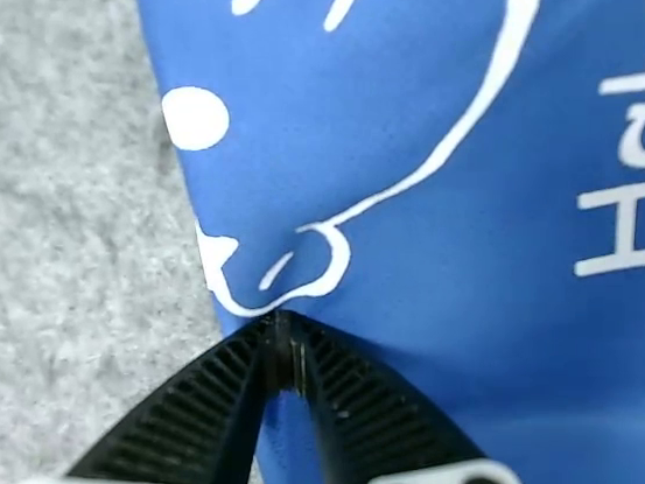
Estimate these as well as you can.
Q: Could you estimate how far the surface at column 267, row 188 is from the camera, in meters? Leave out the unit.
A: 0.107
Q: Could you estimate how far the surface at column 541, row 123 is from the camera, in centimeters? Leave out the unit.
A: 10.5
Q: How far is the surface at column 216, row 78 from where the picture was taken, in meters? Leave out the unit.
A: 0.100
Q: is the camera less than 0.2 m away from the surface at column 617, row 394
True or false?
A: true
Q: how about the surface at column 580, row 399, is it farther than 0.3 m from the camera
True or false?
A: false
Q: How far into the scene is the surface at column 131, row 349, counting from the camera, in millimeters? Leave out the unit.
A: 134
